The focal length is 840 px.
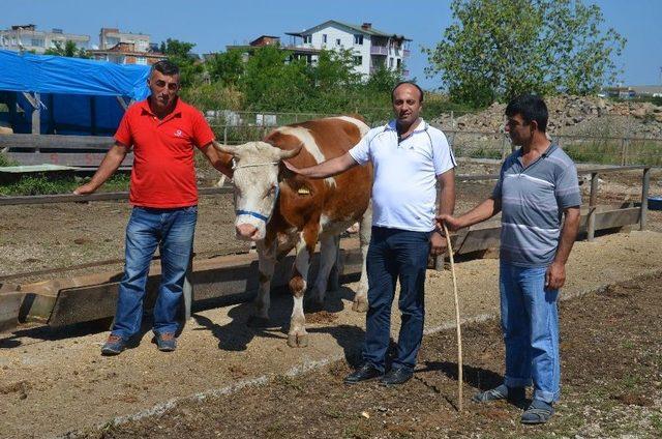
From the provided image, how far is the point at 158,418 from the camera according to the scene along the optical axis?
5062 millimetres

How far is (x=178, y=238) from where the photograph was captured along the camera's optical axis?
20.2 ft

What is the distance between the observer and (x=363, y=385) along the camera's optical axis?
589cm

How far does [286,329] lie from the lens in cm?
718

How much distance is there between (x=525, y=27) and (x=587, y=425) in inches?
1097

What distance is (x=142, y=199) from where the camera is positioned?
5.99 meters

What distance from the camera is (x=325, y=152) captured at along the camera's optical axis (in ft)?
24.0

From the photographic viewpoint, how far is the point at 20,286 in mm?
6723

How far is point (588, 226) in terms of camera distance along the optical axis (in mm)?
12617

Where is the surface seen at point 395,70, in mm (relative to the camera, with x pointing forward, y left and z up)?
(70562, -5418, 12441)

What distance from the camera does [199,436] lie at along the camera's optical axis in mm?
4844

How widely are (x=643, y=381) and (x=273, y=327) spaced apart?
118 inches

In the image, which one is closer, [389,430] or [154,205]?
[389,430]

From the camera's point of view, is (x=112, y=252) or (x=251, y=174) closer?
(x=251, y=174)

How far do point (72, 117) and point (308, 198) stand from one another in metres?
17.2

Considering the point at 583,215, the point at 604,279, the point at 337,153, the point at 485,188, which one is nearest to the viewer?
the point at 337,153

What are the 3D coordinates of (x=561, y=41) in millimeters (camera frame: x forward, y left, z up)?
(32281, -8825, 6802)

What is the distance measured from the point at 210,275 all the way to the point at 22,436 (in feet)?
9.79

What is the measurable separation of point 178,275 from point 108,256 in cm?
435

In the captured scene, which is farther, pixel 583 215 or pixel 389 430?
pixel 583 215

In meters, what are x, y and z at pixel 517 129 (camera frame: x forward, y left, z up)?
(5.20, -1.15, 0.55)

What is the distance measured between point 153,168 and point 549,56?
27931 millimetres

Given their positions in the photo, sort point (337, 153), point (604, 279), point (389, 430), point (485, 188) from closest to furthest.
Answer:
point (389, 430) < point (337, 153) < point (604, 279) < point (485, 188)
